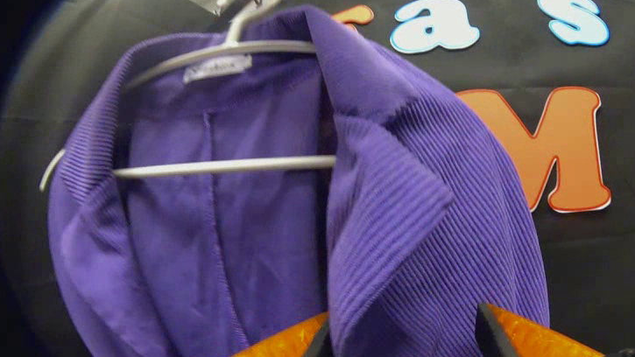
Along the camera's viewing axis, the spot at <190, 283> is 19.1 centimeters out.
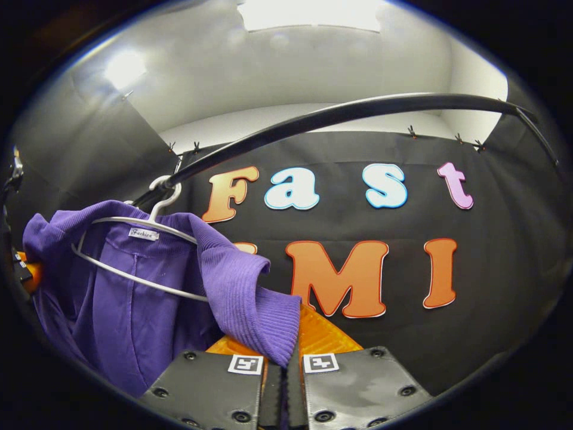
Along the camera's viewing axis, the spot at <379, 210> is 67.1 centimeters out.
